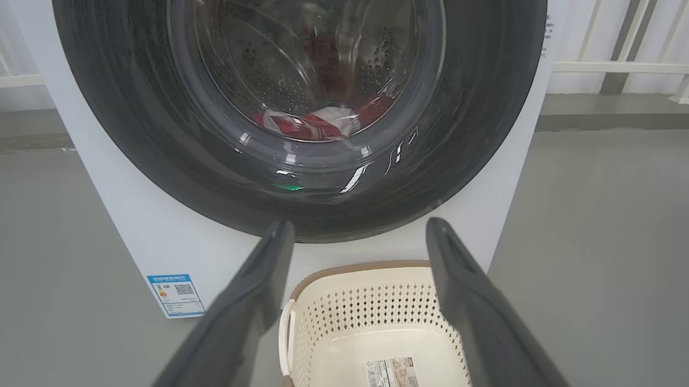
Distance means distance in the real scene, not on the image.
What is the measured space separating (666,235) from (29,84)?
6.664 feet

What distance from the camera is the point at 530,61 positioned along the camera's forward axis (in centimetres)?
34.1

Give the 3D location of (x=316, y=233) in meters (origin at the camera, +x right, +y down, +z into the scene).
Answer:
(-0.039, 0.056, 0.485)

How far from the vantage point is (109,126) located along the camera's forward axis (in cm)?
38.2

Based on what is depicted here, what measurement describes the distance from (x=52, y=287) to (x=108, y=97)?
24.35 inches

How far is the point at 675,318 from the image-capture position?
61.2 cm

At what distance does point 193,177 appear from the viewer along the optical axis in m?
0.425

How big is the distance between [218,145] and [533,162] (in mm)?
1044

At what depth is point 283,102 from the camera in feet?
1.613

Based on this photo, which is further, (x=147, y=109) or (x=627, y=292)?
(x=627, y=292)

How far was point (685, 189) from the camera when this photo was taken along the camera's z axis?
922 millimetres

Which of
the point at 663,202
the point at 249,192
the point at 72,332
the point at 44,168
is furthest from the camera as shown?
the point at 44,168

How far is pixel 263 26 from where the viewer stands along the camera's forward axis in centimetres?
41.7

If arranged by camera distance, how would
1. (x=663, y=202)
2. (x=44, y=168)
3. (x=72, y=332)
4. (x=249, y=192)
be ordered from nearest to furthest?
(x=249, y=192)
(x=72, y=332)
(x=663, y=202)
(x=44, y=168)

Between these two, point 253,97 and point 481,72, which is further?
point 253,97

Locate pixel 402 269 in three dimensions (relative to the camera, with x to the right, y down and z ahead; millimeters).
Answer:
(100, 131, 585)

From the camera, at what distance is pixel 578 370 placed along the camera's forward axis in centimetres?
55.0

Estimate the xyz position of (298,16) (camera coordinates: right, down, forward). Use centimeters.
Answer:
(-5.8, -22.0, 40.7)

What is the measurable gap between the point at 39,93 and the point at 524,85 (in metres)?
1.607

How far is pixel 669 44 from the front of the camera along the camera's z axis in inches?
46.77

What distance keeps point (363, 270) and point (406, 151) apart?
0.241 meters

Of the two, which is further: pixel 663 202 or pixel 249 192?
pixel 663 202

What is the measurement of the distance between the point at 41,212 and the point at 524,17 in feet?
4.059
